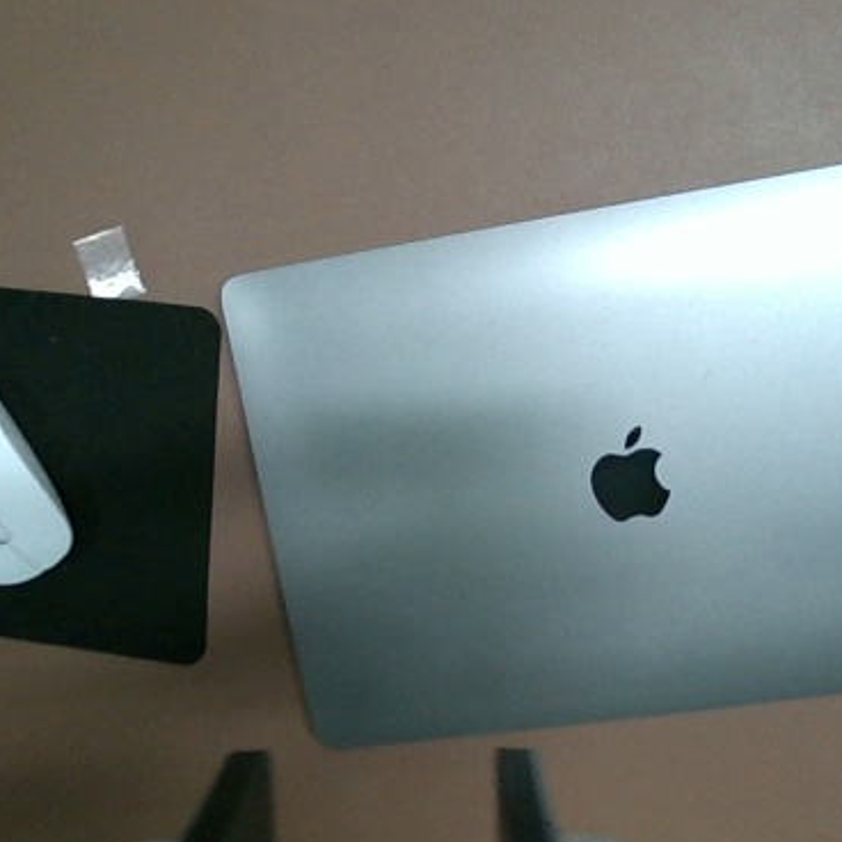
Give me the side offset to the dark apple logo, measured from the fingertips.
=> Right by 88 millimeters
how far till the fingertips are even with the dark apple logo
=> About 203 millimeters
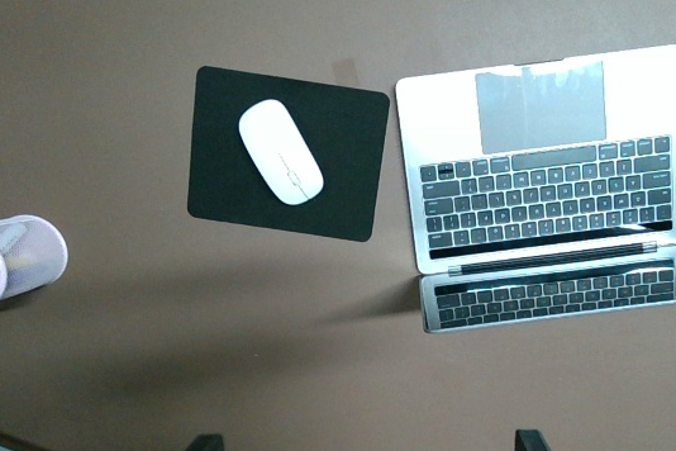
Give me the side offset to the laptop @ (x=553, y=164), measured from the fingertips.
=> Right by 171 millimeters
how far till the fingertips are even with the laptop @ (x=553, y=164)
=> About 378 millimeters
